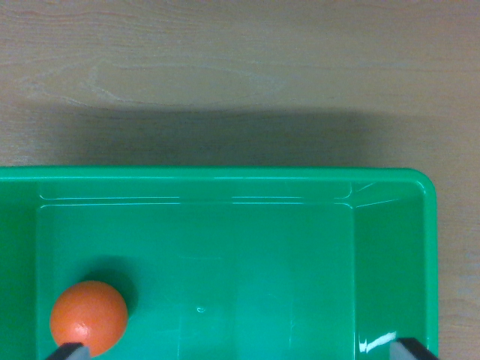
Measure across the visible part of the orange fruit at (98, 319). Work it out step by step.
True size ≈ 7.1 cm
Edge pixels: (54, 305), (125, 328)
Size in the image = √((125 - 54)² + (328 - 305)²) = 75 px
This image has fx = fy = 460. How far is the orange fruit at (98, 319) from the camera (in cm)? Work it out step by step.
Distance = focal length × true size / size in the image = 460 × 7.1 / 75 = 43.5 cm
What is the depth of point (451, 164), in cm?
53.4
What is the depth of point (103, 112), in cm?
50.0
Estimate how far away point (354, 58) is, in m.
0.526
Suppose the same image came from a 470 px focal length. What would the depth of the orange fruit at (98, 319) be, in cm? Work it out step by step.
Distance = focal length × true size / size in the image = 470 × 7.1 / 75 = 44.5 cm
